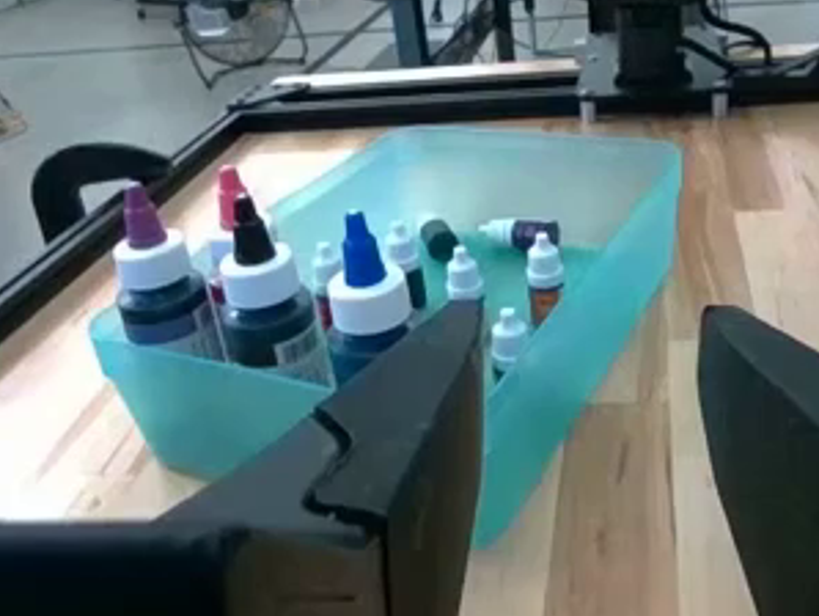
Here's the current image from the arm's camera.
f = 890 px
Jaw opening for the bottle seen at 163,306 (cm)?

2.9 cm

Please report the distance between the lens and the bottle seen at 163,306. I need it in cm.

35.0 cm

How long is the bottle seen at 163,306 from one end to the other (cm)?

6.8 cm

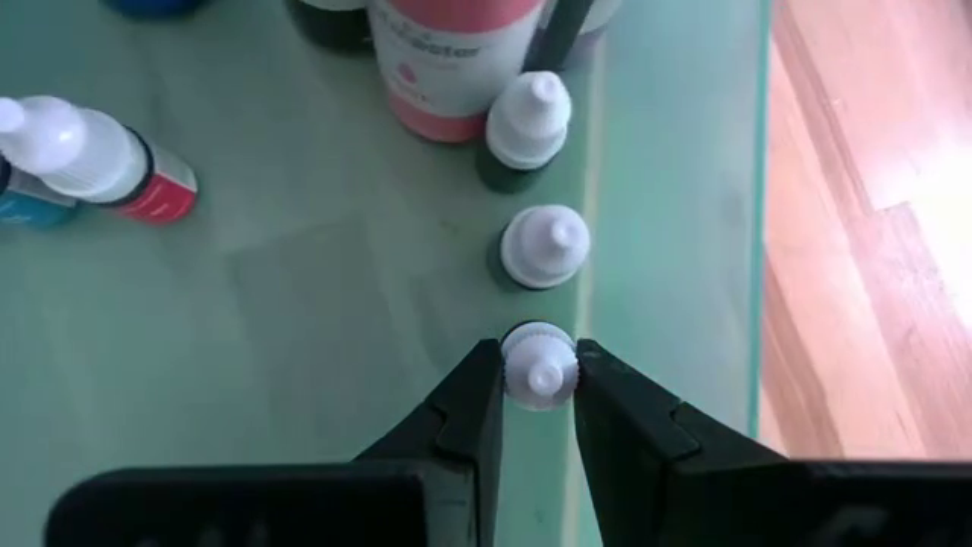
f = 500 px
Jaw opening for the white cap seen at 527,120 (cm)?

1.8 cm

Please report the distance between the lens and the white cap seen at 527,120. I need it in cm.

10.3 cm

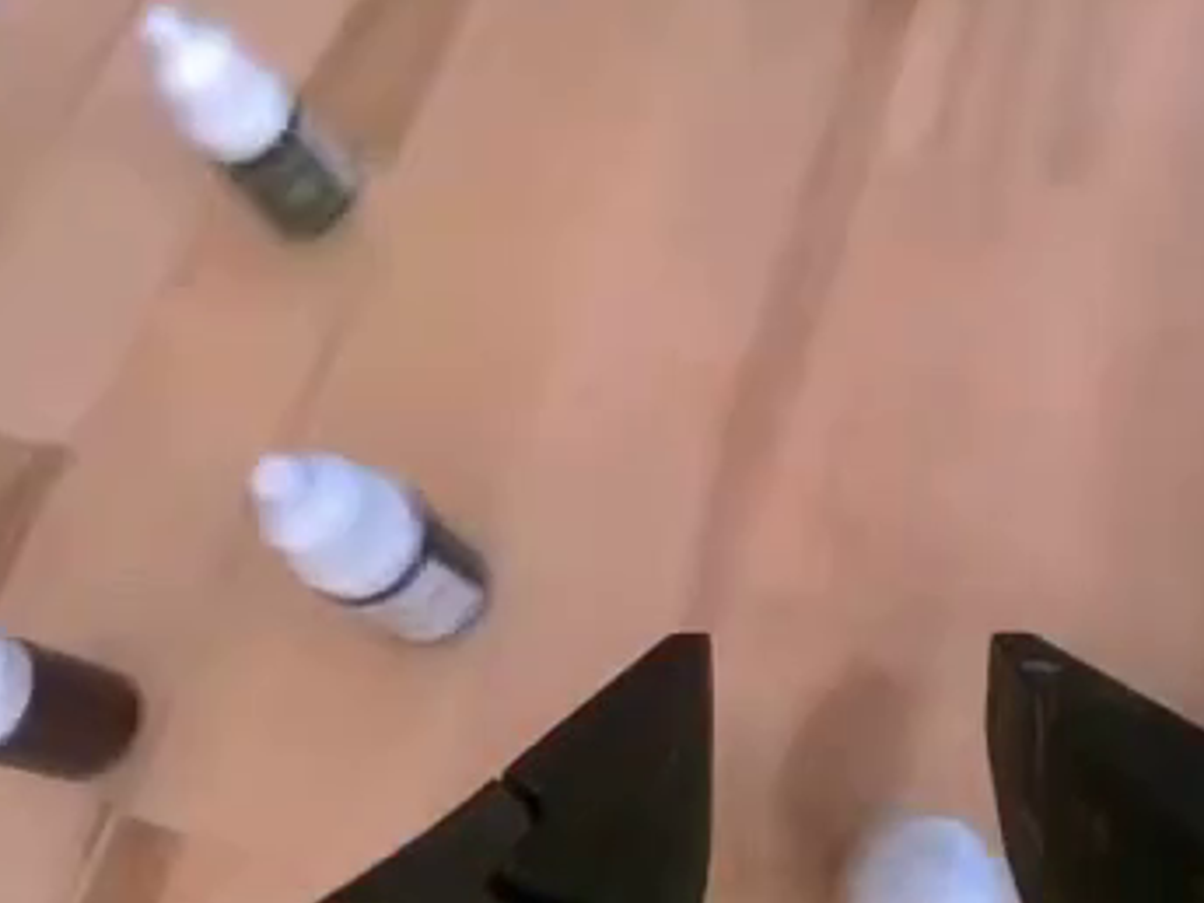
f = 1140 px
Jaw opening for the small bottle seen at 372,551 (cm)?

1.8 cm

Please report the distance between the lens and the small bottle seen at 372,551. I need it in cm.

15.9 cm

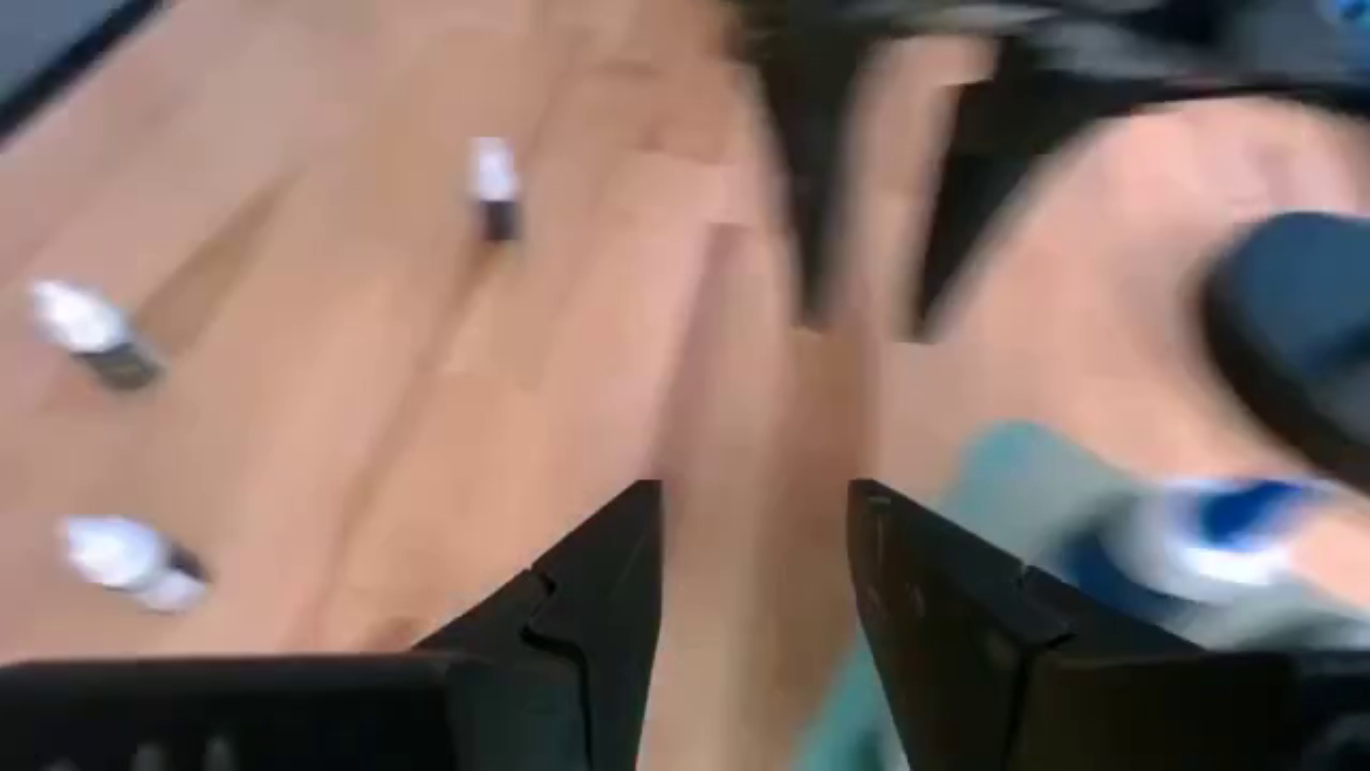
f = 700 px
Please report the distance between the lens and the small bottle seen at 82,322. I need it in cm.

22.9 cm

